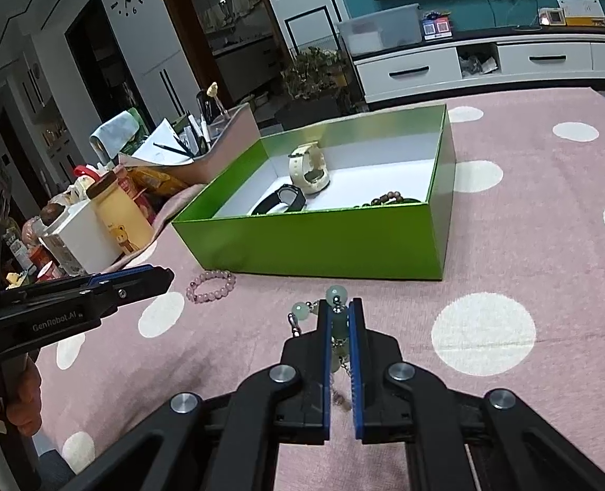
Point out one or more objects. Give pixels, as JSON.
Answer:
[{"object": "pale green bead bracelet", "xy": [337, 295]}]

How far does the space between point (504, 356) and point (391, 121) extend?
300 millimetres

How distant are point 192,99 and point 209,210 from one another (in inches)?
106.31

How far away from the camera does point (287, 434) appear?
0.065m

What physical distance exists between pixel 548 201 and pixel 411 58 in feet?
5.467

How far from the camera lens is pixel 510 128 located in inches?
14.59

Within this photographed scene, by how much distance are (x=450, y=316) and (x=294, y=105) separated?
1.940 meters

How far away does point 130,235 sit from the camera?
1.640 feet

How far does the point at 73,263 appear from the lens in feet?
1.670

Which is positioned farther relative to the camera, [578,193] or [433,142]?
[433,142]

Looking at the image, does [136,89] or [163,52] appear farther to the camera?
[136,89]

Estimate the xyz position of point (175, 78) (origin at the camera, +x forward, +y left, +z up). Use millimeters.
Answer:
(2502, 1186, 1466)

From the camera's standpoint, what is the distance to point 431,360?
192mm

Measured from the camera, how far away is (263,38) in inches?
133.36

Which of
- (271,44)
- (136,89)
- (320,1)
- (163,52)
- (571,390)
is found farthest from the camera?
(271,44)

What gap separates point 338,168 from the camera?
446 millimetres

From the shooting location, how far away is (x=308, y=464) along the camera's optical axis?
6.66 inches

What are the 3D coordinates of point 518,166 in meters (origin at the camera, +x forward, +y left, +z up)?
(0.301, -0.241, 0.088)
